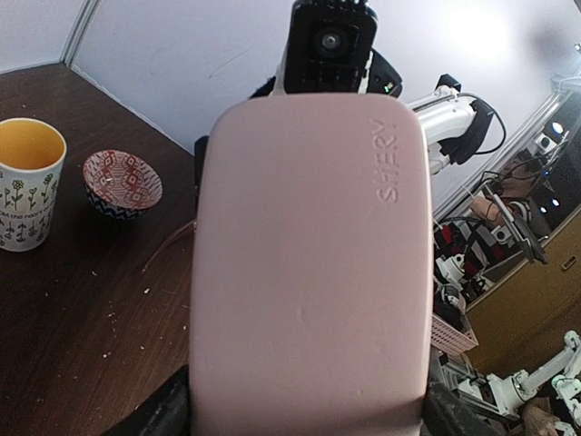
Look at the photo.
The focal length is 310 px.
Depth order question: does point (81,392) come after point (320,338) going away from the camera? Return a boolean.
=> true
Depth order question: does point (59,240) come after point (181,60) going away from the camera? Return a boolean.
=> false
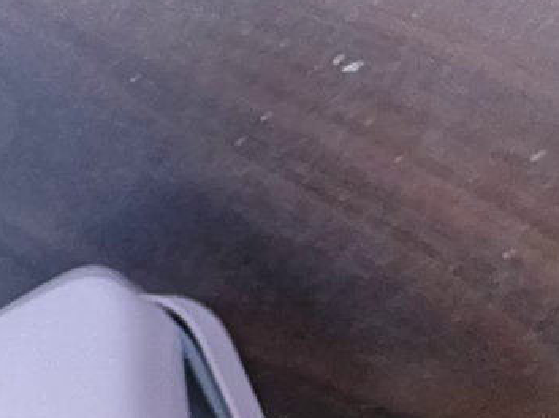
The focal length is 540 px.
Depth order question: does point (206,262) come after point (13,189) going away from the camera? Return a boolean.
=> false
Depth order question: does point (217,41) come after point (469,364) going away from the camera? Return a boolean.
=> true
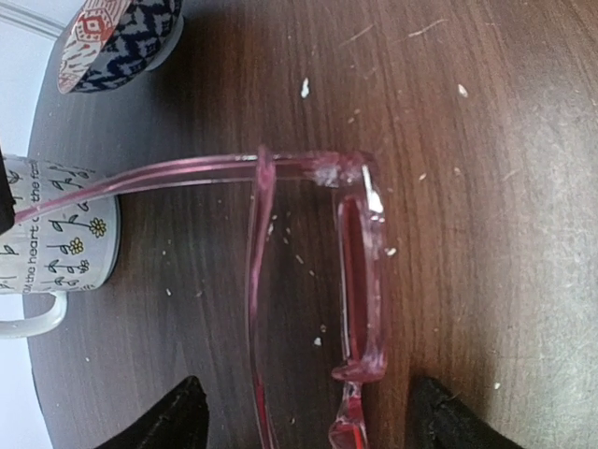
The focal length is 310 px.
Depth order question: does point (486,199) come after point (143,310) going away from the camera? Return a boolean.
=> false
